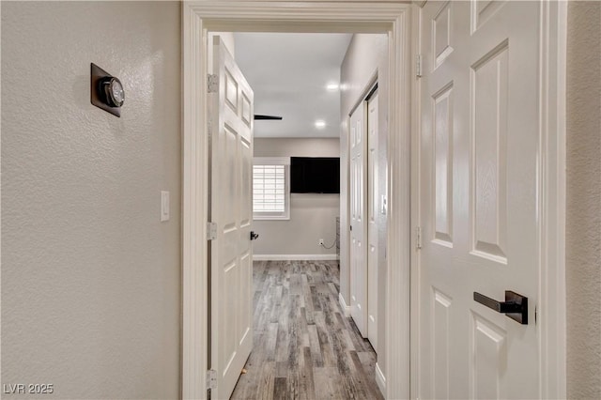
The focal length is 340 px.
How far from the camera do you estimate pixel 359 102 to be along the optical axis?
308cm

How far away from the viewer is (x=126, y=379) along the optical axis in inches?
43.3

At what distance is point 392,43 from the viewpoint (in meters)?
1.64

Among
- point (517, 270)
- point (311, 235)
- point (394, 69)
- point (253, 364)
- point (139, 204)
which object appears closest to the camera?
point (517, 270)

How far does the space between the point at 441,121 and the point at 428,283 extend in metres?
0.67

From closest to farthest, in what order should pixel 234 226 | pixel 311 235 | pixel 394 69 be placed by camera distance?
pixel 394 69 < pixel 234 226 < pixel 311 235

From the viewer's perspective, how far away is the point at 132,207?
1136 mm

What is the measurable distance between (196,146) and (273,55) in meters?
2.23

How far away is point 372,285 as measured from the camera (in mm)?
2818

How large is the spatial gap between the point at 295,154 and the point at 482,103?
21.1 feet

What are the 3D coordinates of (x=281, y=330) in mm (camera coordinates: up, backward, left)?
(-1228, -3197, 180)

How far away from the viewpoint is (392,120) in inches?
64.5

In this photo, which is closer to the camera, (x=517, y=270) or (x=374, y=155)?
(x=517, y=270)

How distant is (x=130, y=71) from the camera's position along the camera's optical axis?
1134 mm

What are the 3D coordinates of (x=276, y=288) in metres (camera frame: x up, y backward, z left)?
(-1.27, -4.88, 0.34)

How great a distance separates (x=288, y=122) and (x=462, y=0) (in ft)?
16.7

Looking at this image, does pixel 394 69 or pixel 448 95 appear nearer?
pixel 448 95

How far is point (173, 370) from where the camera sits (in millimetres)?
1533

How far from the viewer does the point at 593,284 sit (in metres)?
0.70

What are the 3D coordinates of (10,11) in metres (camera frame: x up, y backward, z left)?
(0.37, -0.66, 0.56)

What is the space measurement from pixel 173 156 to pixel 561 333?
1457 mm

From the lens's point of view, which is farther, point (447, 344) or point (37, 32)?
point (447, 344)

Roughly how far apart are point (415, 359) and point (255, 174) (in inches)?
242
